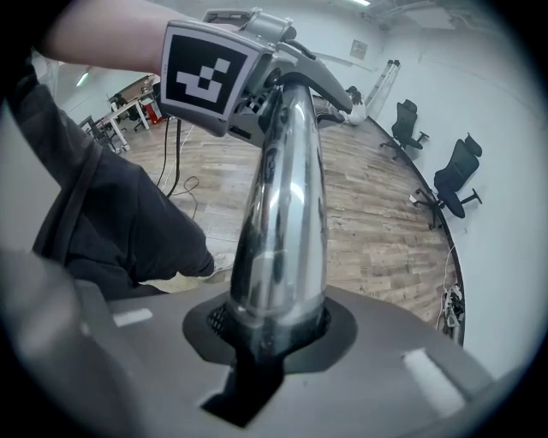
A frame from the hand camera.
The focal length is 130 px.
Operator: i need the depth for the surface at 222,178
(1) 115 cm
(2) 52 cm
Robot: 1
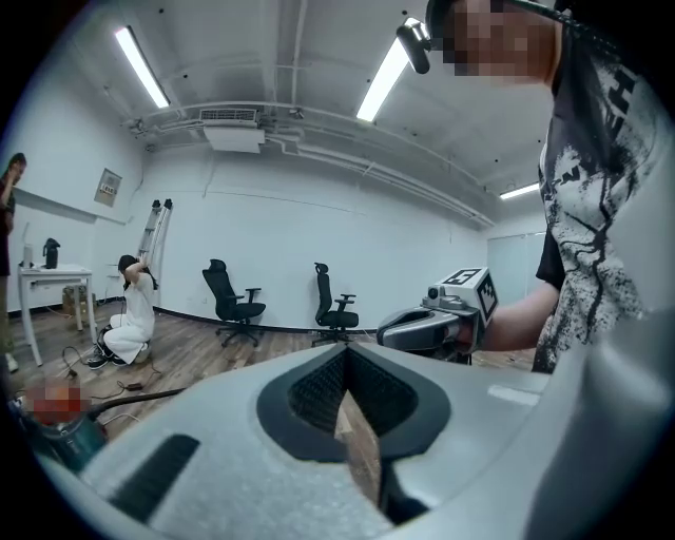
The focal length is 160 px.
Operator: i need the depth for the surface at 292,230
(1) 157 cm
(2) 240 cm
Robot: 2
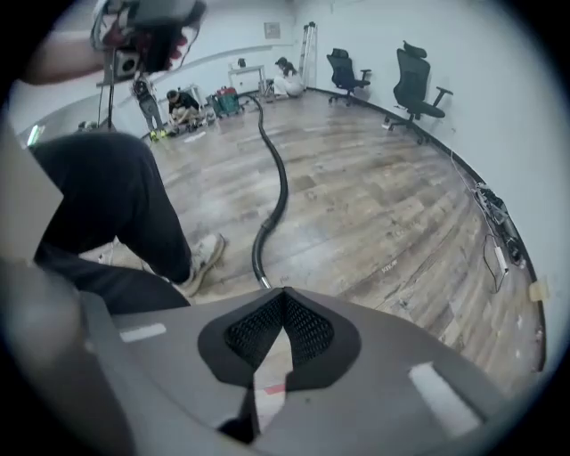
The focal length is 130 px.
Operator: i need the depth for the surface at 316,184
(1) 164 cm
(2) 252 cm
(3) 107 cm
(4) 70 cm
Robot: 4
